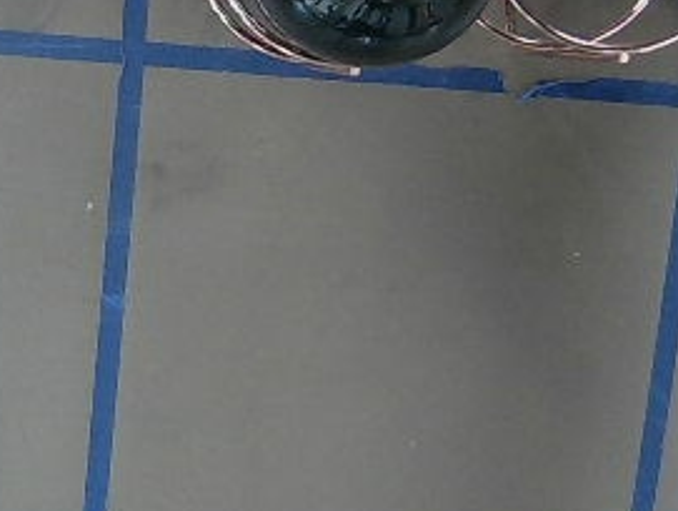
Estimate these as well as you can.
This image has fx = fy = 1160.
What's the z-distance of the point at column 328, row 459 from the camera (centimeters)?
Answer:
51 centimeters
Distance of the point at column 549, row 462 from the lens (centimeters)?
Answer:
52 centimeters
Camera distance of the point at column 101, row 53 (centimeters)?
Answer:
46 centimeters
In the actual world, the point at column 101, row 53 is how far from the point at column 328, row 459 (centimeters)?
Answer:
20 centimeters
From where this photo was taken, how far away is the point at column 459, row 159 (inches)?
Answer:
19 inches
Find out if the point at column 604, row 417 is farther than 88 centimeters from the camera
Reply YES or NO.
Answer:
NO
